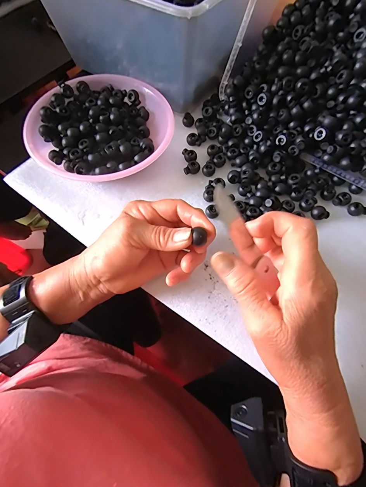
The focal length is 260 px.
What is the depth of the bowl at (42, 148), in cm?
36.0
